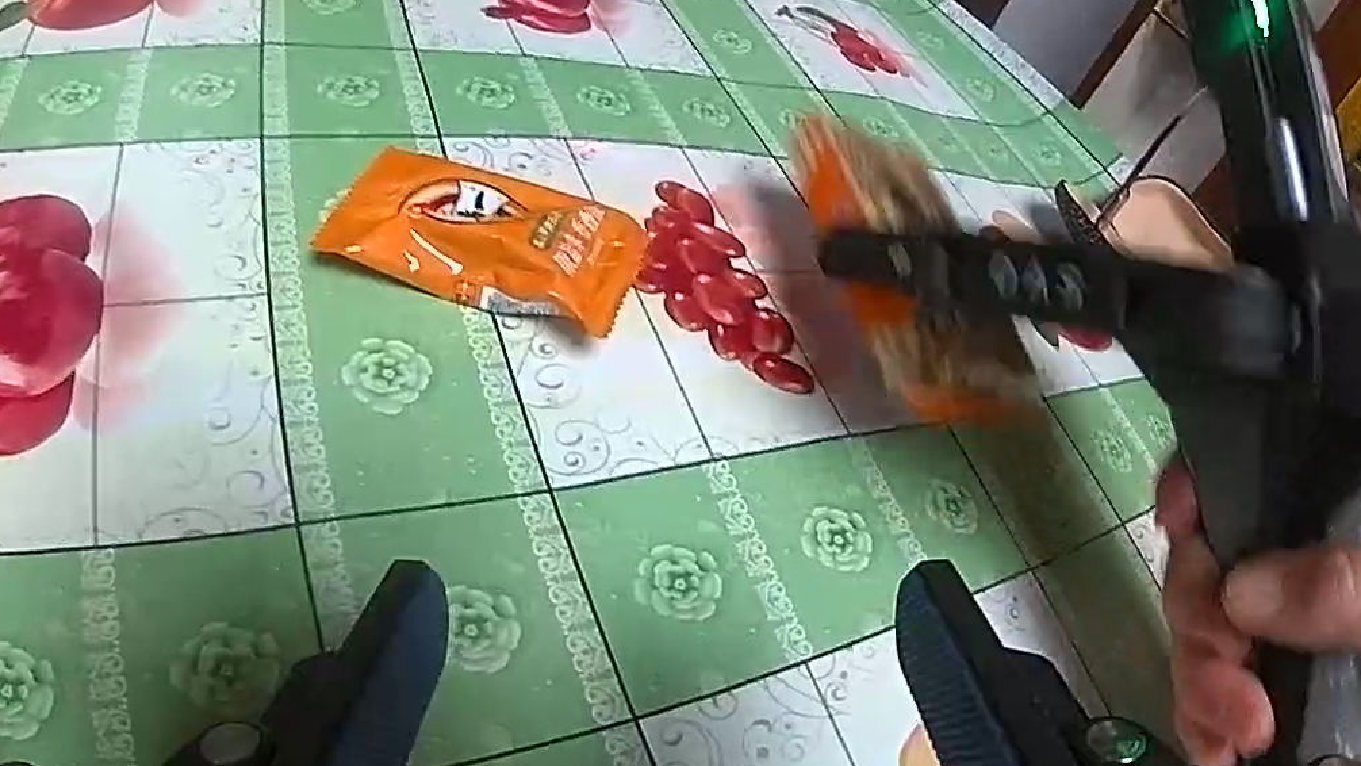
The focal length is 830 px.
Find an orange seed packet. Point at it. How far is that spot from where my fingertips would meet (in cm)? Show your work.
Where the fingertips would meet: at (671, 570), depth ≈ 13.1 cm
Orange seed packet: at (487, 241), depth ≈ 22.2 cm
Forward = object depth - fingertip depth = 22.2 - 13.1 = 9.1 cm
Right of the fingertips ≈ -5.0 cm
Down from the fingertips ≈ -6.5 cm
Distance = √(forward² + right² + down²) = √(9.1² + (-5.0)² + (-6.5)²) = 12.2 cm
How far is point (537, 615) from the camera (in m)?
0.175
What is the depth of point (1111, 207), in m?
0.414
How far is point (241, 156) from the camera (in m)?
0.230
